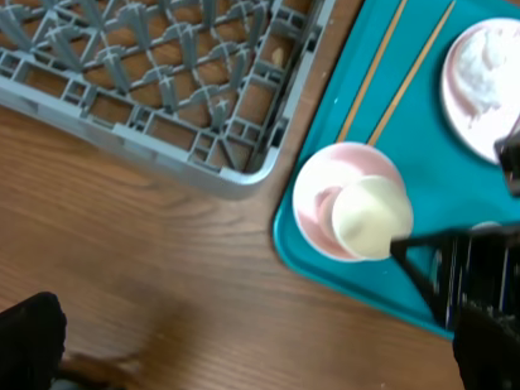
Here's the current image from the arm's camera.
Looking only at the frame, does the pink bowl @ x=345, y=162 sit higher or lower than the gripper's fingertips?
Higher
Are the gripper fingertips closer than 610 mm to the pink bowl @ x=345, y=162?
Yes
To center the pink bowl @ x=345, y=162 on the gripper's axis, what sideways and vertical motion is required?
86 mm right; 105 mm down
